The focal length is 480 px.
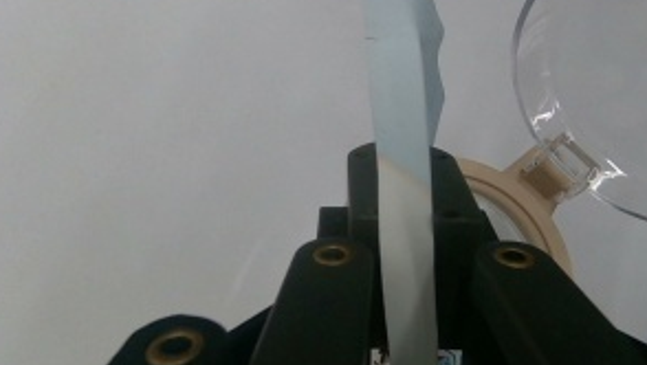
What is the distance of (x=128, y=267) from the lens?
0.235 metres

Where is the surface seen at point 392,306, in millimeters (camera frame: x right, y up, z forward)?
(12, -22, 82)

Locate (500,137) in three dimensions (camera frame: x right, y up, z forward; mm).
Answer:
(98, 25, 258)

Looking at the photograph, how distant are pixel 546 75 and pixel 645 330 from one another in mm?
183

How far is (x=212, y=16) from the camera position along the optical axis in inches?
10.79

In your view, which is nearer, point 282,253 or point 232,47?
point 282,253

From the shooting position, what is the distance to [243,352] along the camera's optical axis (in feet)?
0.220

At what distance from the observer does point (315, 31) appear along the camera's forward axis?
0.273 m

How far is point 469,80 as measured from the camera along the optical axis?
267 millimetres

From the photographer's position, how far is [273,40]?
10.64 inches

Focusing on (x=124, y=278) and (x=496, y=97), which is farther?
(x=496, y=97)

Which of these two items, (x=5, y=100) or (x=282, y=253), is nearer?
(x=282, y=253)

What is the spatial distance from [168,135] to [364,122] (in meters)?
0.102

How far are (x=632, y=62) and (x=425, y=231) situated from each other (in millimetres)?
263

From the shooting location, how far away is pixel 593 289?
0.235 metres

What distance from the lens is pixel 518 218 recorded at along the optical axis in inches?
5.89

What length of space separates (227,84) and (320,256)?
19.9 cm

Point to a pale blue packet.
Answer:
(403, 73)
